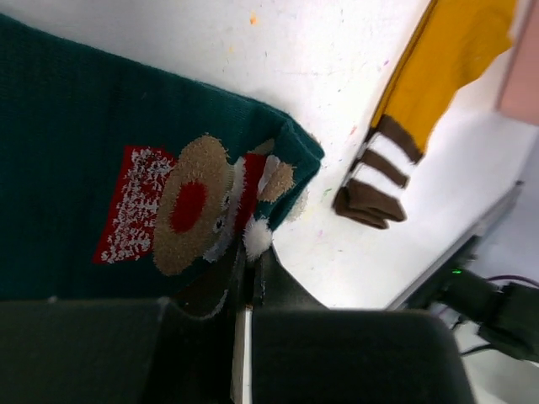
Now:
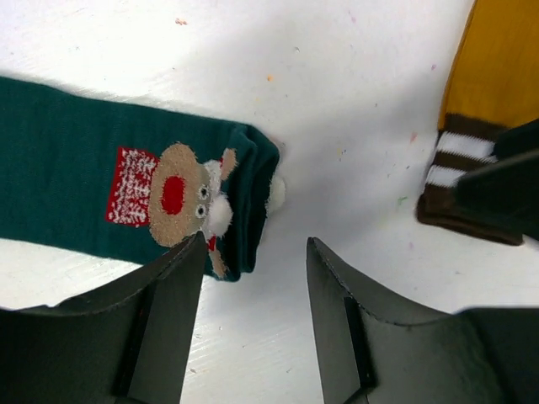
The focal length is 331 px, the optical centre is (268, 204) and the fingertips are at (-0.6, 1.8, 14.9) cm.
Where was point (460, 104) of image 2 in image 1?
[394, 108]
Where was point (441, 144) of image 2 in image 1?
[372, 143]
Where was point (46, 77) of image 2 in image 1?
out of view
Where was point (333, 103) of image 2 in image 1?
[307, 78]
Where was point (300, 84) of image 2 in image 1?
[283, 42]
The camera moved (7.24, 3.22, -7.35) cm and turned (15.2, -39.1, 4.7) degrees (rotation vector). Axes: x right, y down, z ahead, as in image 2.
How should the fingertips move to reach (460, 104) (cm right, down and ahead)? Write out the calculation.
Match in image 1: (394, 108)
Lens distortion: small
Without the rotation = (394, 108) rotated by (-15.2, 39.1, -4.7) degrees = (791, 133)
Disparity in x = 791 − 460 = 331 px
Pixels from centre = 791 − 268 = 523 px
Depth = (focal length × move right − pixels from centre × move ahead) ÷ disparity = (331 × 7.24 − 523 × (-7.35)) ÷ 331 = (2396.44 − (-3844.05)) ÷ 331 = 6240.49 ÷ 331 = 18.9 cm
Right of the camera ≈ 11.1 cm
Down from the camera ≈ -5.8 cm
From the fingertips = (right, down, depth) − fingertips = (11.1, -5.8, 18.9) − (-0.6, 1.8, 14.9) = (11.7, -7.6, 4.0) cm
Would closing now pinch that exact spot? no
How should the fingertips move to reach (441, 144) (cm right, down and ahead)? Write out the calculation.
Match in image 1: (372, 143)
Lens distortion: small
Without the rotation = (372, 143) rotated by (-15.2, 39.1, -4.7) degrees = (752, 197)
Disparity in x = 752 − 441 = 311 px
Pixels from centre = 752 − 268 = 484 px
Depth = (focal length × move right − pixels from centre × move ahead) ÷ disparity = (331 × 7.24 − 484 × (-7.35)) ÷ 311 = (2396.44 − (-3557.4)) ÷ 311 = 5953.84 ÷ 311 = 19.1 cm
Right of the camera ≈ 10.1 cm
Down from the camera ≈ -3.5 cm
From the fingertips = (right, down, depth) − fingertips = (10.1, -3.5, 19.1) − (-0.6, 1.8, 14.9) = (10.7, -5.3, 4.2) cm
Would closing now pinch that exact spot? no
